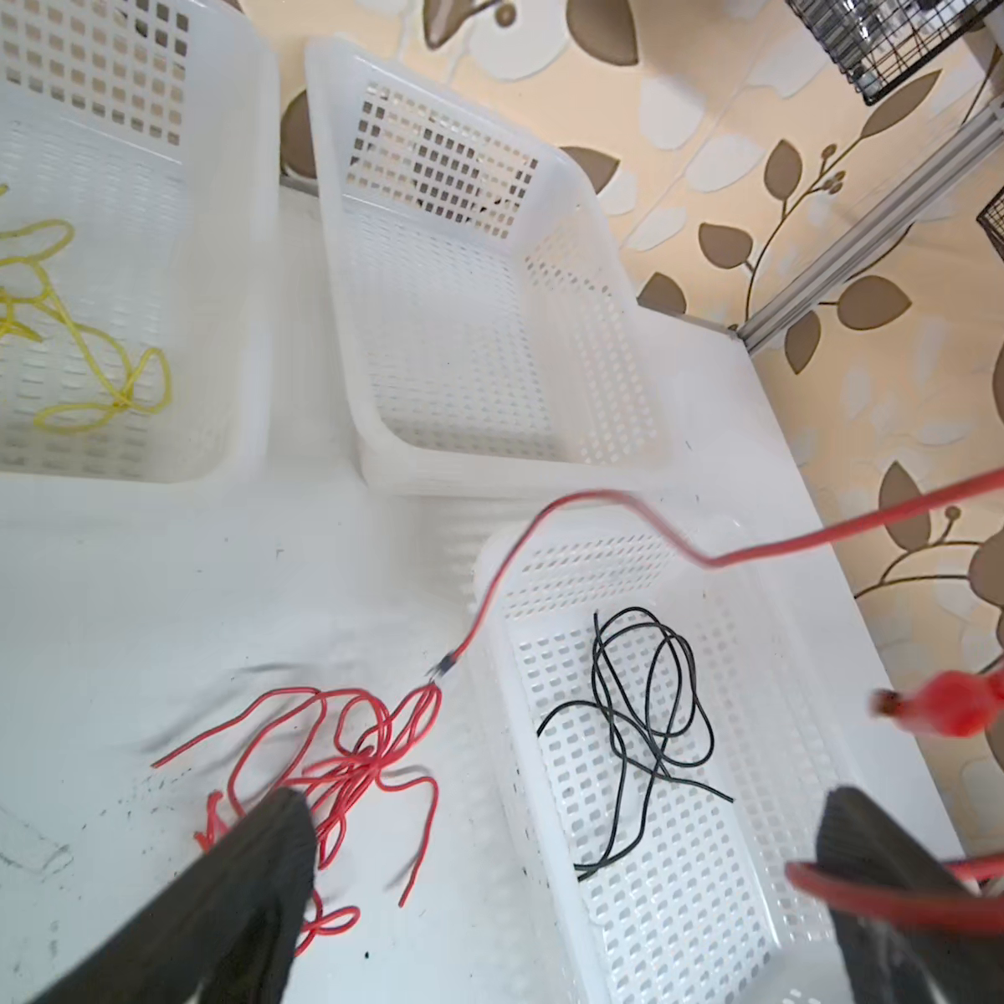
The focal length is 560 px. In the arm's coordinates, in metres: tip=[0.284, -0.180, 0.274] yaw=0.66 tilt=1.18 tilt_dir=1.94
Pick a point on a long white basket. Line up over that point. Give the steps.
Long white basket: pixel (499, 399)
Where the gripper would land: (254, 900)
Gap right in the image ~ 0.094 m
Gap up in the image ~ 0.346 m
Image right, in the arm's axes = (cos(yaw), sin(yaw)) = (cos(0.66), sin(0.66)) = (0.790, 0.613)
Image up, in the arm's axes = (-sin(yaw), cos(yaw)) = (-0.613, 0.790)
Move = gap right * image right + gap up * image up = 0.094 * (0.790, 0.613) + 0.346 * (-0.613, 0.790) = (-0.138, 0.331) m
New position = tip + move = (0.284, -0.180) + (-0.138, 0.331) = (0.146, 0.151) m
Distance to move = sqrt((-0.138)**2 + 0.331**2) = 0.359 m
Lined up before the move (within 0.02 m)? 0.359 >= 0.02, so no
